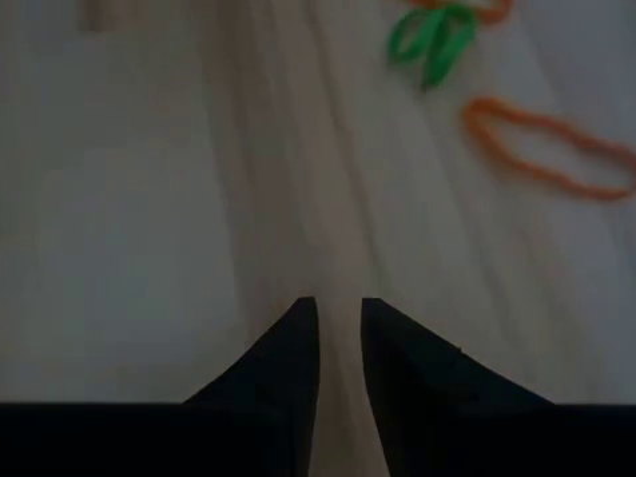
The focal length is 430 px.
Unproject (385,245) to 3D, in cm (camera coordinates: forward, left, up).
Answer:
(16.1, -2.5, -0.2)

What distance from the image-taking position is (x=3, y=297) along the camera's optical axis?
147mm

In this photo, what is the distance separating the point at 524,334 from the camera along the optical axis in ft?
0.514

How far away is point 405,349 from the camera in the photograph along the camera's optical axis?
7.6 centimetres

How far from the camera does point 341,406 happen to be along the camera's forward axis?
0.146 meters

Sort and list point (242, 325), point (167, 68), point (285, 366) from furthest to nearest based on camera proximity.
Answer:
point (167, 68), point (242, 325), point (285, 366)

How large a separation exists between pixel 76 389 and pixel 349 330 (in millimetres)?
94

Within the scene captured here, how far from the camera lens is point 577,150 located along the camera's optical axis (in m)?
0.176

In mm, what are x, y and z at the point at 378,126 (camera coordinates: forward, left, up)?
(173, -24, 44)

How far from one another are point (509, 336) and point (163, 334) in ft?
0.399

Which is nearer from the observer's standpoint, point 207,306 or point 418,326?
point 418,326

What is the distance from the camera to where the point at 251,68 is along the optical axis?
0.175 meters

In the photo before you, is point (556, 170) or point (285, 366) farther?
point (556, 170)

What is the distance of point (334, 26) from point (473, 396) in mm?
165

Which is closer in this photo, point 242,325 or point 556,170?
point 242,325

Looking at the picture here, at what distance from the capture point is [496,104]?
17.5 centimetres

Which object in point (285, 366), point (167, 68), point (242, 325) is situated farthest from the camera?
point (167, 68)

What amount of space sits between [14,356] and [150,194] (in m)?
0.072

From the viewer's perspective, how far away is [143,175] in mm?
161

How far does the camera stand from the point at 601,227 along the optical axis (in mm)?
169

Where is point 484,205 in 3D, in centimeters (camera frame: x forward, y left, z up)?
(16.8, -6.3, 1.3)

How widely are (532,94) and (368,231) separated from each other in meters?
0.092

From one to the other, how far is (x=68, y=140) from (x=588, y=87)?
0.690 feet
